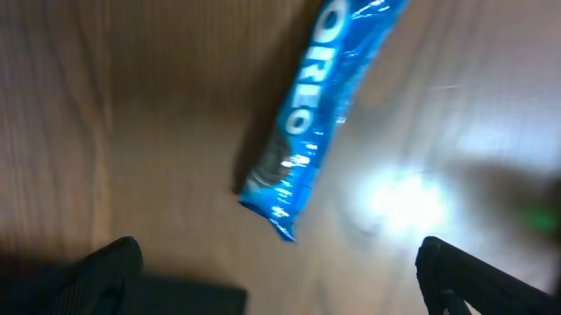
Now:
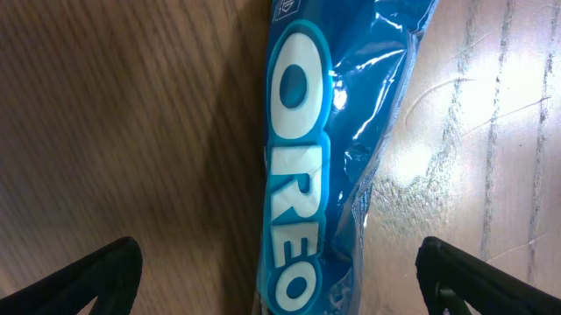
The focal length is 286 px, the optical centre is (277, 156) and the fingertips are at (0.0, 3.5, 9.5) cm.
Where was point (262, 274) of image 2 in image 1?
[282, 111]
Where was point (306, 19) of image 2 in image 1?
out of view
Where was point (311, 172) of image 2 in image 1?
[326, 60]
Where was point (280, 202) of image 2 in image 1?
[305, 72]
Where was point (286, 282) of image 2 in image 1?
[293, 118]
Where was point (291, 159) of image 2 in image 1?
[319, 52]
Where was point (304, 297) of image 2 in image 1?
[301, 127]
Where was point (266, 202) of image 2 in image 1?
[298, 71]
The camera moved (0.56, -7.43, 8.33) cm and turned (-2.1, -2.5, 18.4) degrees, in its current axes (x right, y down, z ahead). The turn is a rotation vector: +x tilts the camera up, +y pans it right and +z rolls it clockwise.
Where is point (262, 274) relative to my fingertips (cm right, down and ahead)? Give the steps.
Same point in image 1: (282, 111)
Lens distortion: small
Without the rotation = (282, 111) rotated by (2.1, 2.5, -18.4) degrees = (278, 99)
Parallax in y = 99 - 274 = -175 px
Pixels from centre = 99 - 156 = -57 px
Depth = (focal length * move down - pixels from centre * move ahead) / parallax = (286 * (-7.43) - (-57) * 8.33) / (-175) = (-2124.98 - (-474.81)) / (-175) = -1650.17 / (-175) = 9.4 cm
Right of the camera = (x - centre x) * depth / focal length = (262 - 277) * 9.4 / 286 = -0.5 cm
Down from the camera = (y - centre y) * depth / focal length = (274 - 156) * 9.4 / 286 = 3.9 cm
From the fingertips = (right, down, depth) - fingertips = (-0.5, 3.9, 9.4) - (0.0, 3.5, 9.5) = (-0.5, 0.4, -0.1) cm
Between the fingers? yes
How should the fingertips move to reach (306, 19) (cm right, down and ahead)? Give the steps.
Same point in image 1: out of view, so can't triangulate
Depth ≈ 7.7 cm
Right of the camera = (x - centre x) * depth / focal length = (306 - 277) * 7.7 / 286 = 0.8 cm
Down from the camera = (y - centre y) * depth / focal length = (19 - 156) * 7.7 / 286 = -3.7 cm
From the fingertips = (right, down, depth) - fingertips = (0.8, -3.7, 7.7) - (0.0, 3.5, 9.5) = (0.8, -7.2, -1.8) cm
Between the fingers? no
